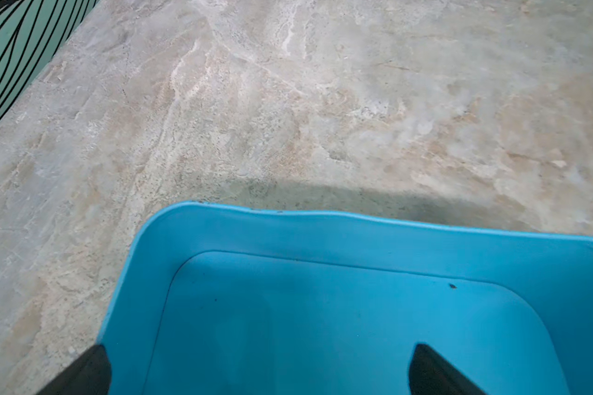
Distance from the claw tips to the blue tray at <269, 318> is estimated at 0.060 m.
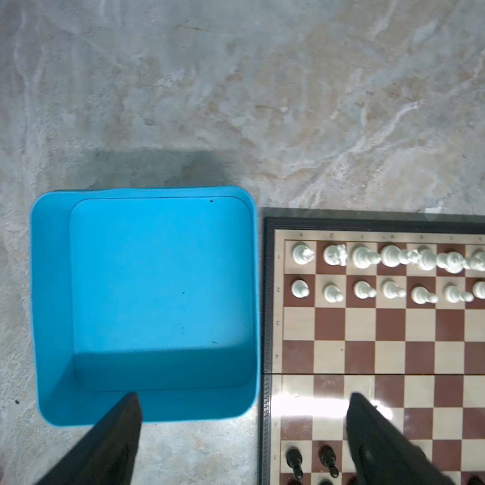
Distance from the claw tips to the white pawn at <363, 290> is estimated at 0.206 m.
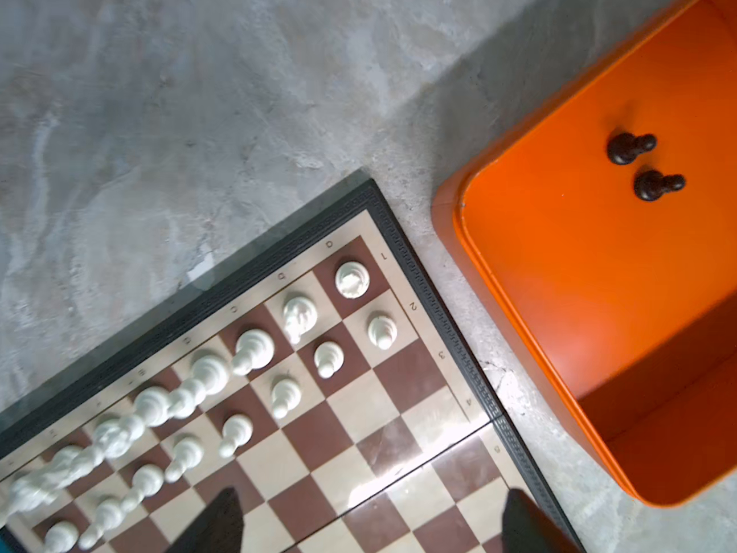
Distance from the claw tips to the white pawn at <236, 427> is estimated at 0.140 m.
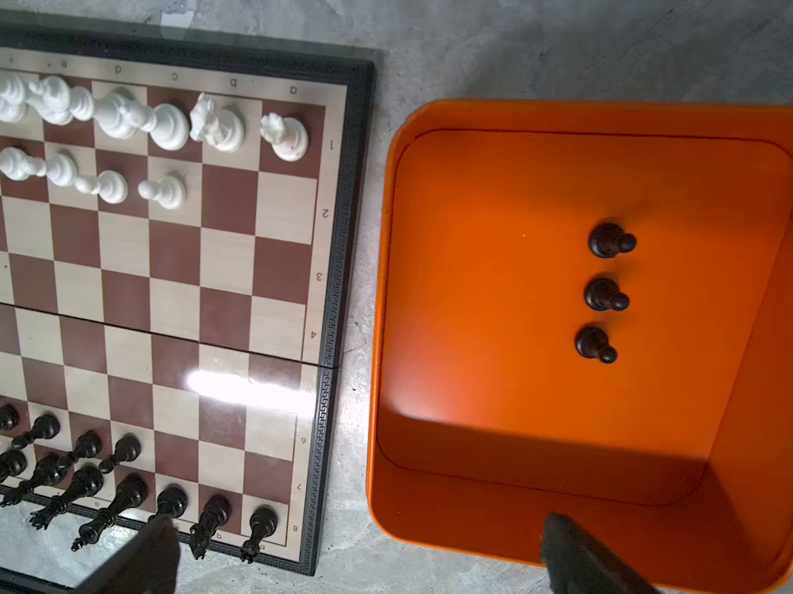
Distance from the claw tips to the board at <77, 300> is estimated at 0.223 m.
